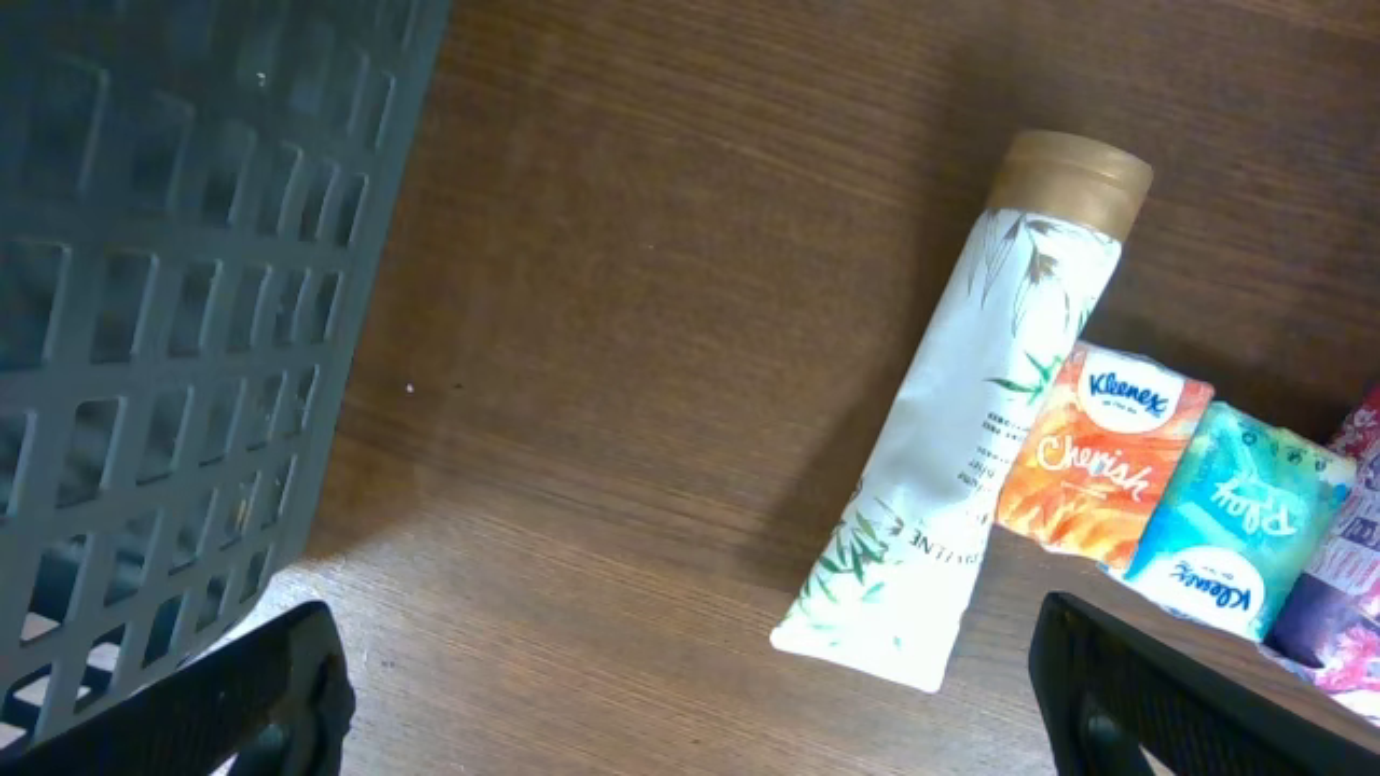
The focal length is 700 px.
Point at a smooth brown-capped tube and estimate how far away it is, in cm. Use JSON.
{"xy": [971, 434], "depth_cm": 24.6}
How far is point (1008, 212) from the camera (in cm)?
24.0
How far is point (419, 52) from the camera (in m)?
0.280
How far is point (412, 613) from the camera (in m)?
0.314
